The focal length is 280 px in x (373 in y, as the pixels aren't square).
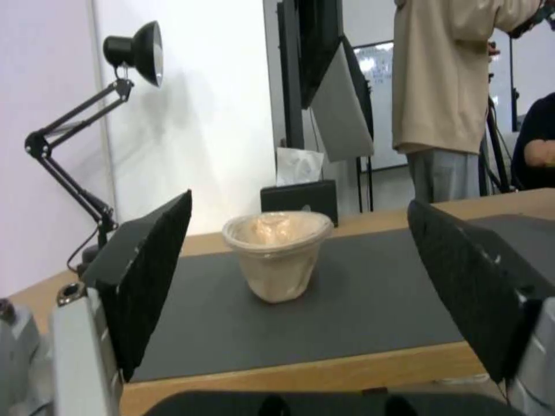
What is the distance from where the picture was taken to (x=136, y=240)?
0.092m

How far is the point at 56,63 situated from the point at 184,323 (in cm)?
89.7

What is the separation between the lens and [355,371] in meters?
0.247

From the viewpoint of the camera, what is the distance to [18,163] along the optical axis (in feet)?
2.892

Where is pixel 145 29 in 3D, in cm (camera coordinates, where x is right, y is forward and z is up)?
(-33.1, 70.5, 34.0)

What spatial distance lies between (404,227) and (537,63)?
3.407m

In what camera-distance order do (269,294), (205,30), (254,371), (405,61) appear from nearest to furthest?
1. (254,371)
2. (269,294)
3. (205,30)
4. (405,61)

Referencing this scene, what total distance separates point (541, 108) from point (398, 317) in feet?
7.098

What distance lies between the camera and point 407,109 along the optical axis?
4.145ft

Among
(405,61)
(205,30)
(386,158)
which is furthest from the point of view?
(386,158)

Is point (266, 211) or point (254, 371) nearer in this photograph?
point (254, 371)

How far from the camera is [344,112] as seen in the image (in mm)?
1952

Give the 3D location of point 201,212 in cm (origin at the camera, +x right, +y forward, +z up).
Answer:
(-24.8, 93.2, -1.0)

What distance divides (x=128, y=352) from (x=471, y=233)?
111 millimetres

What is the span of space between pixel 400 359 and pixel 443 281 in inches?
6.70

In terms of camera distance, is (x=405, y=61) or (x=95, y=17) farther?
(x=405, y=61)

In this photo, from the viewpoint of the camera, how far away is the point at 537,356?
69 millimetres

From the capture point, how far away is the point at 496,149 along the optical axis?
1.439m

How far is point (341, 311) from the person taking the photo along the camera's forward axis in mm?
323

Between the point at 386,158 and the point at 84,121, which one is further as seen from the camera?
the point at 386,158

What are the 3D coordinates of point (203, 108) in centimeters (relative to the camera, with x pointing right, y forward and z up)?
(-23.7, 90.9, 24.4)

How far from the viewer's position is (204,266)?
21.46 inches

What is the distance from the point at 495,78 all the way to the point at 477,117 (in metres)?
2.308
